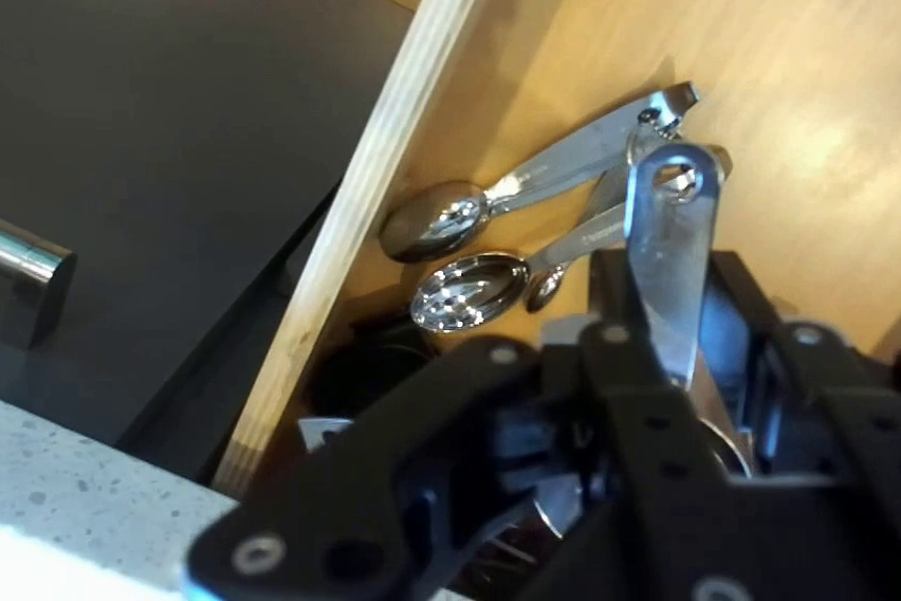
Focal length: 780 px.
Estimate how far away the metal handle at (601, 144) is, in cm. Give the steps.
True span ≈ 9.1 cm
Edge pixels: (489, 207), (696, 92)
Span in the image = √((696 − 489)² + (207 − 92)²) = 237 px
Depth = focal length × true span / span in the image = 780 × 9.1 / 237 = 29.9 cm
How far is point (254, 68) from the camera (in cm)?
53.8
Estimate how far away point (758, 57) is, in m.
0.286
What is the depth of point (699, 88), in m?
0.293
